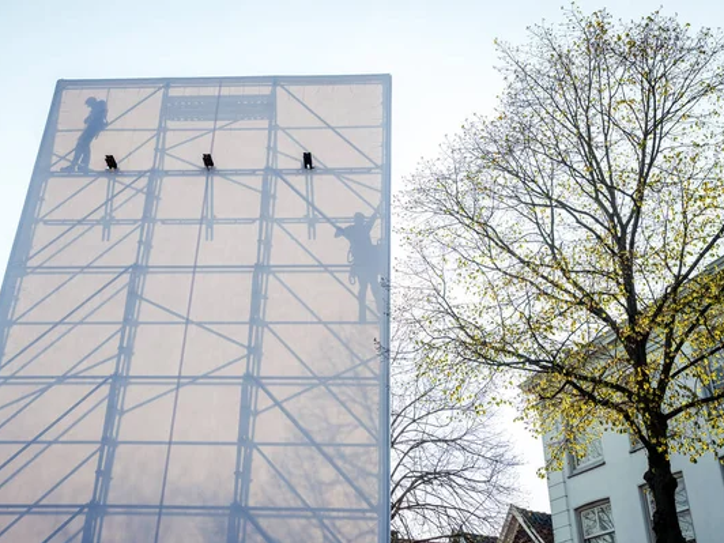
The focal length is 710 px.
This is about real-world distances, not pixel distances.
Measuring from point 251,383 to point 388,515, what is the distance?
9.95 ft

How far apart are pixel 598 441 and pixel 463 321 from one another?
24.3 feet

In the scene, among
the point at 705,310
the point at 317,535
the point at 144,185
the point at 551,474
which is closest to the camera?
the point at 705,310

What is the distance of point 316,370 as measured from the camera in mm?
11729

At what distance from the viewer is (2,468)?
1102 centimetres

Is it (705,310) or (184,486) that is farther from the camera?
(184,486)

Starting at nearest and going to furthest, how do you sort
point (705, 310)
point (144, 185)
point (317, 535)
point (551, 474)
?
point (705, 310) < point (317, 535) < point (144, 185) < point (551, 474)

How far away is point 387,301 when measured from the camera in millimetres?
12071

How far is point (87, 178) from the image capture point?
1364cm

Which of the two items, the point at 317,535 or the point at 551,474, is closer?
the point at 317,535

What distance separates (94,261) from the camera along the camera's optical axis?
41.8ft

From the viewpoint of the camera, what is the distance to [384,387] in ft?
38.0

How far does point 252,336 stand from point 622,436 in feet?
25.7

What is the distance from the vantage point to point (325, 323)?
12.0 metres

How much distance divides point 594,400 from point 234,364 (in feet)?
19.3

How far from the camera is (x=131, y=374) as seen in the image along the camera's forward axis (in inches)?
461

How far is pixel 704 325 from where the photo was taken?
28.4 feet

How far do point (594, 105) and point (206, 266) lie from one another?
696 centimetres

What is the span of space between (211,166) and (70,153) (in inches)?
116

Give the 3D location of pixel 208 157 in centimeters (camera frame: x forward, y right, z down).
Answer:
(1337, -291, -217)

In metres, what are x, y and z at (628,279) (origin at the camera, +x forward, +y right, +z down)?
(9.01, 3.37, 0.10)

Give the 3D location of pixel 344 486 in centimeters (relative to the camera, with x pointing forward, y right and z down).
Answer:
(1084, -26, 330)

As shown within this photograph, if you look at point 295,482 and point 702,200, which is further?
point 295,482
